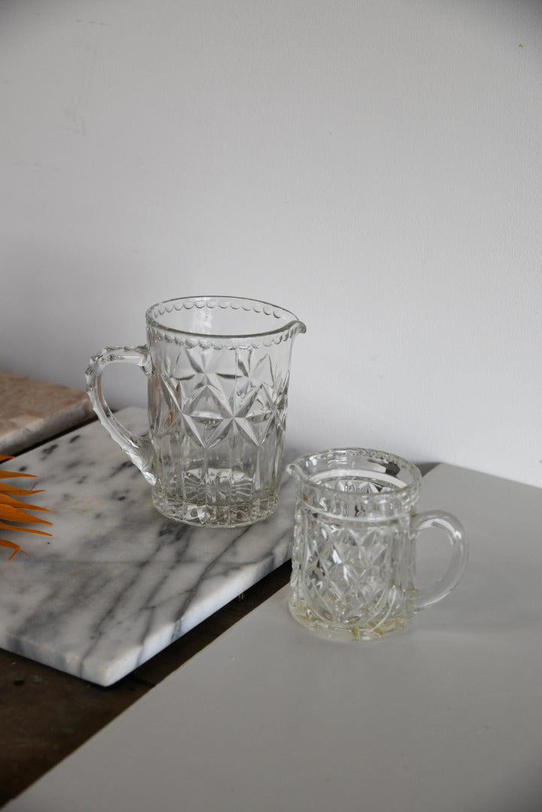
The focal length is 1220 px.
### How much is the width of the small glass jug at <210, 407>? [cm]
Roughly 14.2cm.

### Please give distance of the scalloped glass rim at <223, 305> from the glass jug base at <216, 510>. [cm]
Roughly 14.9cm.

### i need the depth for the glass jug base at <216, 510>
[cm]
Roughly 76.4cm.

